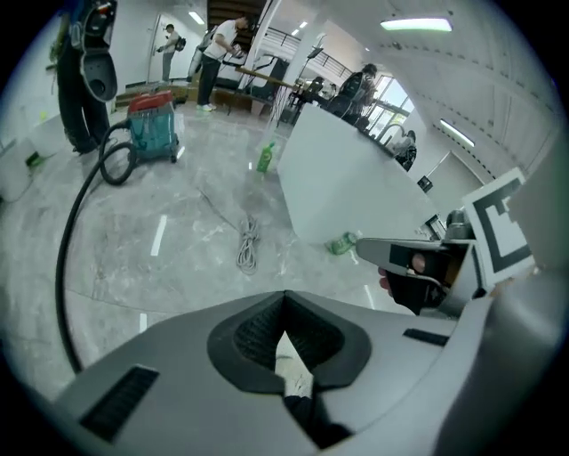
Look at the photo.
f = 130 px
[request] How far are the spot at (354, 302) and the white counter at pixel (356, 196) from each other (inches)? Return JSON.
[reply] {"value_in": 23.1}
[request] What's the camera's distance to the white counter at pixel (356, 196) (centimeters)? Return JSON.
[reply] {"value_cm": 53.1}
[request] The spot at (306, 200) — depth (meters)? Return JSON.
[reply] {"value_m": 0.714}
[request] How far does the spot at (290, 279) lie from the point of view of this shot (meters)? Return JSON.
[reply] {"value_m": 0.618}
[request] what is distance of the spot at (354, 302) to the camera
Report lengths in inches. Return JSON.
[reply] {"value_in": 26.1}
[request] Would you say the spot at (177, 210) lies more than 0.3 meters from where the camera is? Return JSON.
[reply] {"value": true}
